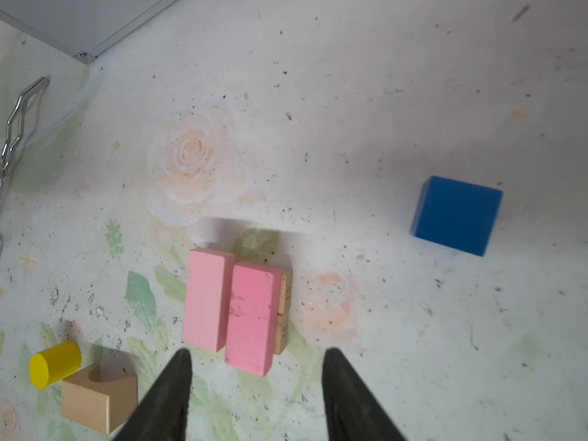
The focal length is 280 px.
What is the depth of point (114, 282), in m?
0.267
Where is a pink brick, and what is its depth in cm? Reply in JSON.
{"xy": [210, 264], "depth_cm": 19.0}
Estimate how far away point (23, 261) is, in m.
0.328
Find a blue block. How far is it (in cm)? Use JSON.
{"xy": [457, 207], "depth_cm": 13.5}
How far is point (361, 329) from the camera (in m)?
0.178
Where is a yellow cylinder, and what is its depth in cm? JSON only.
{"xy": [52, 364], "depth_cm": 26.0}
